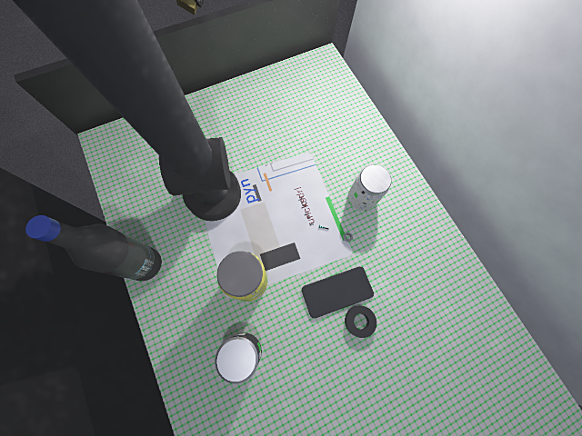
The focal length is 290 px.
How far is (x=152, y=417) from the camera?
2.971 ft

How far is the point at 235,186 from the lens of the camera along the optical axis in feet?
2.232

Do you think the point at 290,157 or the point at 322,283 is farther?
the point at 290,157

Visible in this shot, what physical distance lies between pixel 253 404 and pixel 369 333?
0.272 m

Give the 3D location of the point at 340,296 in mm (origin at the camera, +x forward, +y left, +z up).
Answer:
(639, -108, -172)

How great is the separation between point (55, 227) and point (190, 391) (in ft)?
1.325

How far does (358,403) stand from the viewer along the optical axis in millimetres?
585

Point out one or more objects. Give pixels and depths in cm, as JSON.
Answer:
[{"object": "bottle", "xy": [99, 248], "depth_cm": 45.1}, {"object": "jar", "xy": [242, 276], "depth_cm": 50.5}]

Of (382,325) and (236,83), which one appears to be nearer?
(382,325)

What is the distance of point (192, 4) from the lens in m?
0.694

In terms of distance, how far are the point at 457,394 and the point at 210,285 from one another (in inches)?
22.05

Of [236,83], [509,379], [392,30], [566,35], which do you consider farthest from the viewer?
[236,83]

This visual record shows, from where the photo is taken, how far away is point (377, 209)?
71.3cm

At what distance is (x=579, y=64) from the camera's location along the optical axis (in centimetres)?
42.0

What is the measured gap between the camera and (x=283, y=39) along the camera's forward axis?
0.799m

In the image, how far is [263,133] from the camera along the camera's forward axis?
0.767 m

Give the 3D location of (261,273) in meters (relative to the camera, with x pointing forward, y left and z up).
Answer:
(0.508, 0.051, -0.097)

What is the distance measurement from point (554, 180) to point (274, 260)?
1.806ft
